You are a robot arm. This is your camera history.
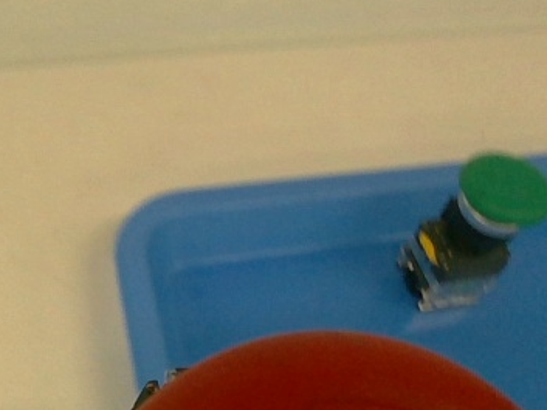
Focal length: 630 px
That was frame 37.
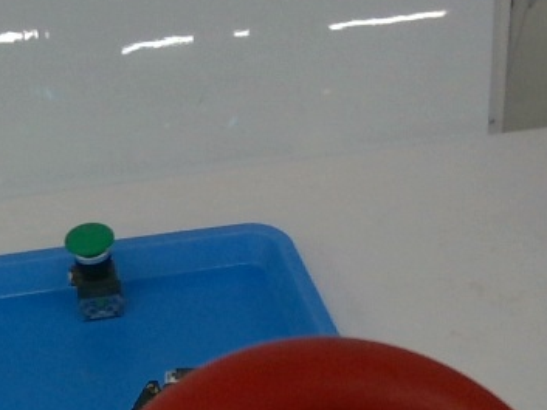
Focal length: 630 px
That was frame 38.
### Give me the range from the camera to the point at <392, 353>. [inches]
3.3

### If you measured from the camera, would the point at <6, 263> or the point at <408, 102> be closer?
point at <6, 263>

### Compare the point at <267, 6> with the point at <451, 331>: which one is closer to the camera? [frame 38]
point at <451, 331>

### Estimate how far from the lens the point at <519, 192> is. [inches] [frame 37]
10.5

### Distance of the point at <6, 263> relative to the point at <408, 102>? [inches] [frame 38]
19.6

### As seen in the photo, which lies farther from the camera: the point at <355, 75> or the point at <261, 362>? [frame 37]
point at <355, 75>

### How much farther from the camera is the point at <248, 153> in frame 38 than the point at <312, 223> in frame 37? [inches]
16.3

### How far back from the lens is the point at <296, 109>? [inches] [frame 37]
15.8

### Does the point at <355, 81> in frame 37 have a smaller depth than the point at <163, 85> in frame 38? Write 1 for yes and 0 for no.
1

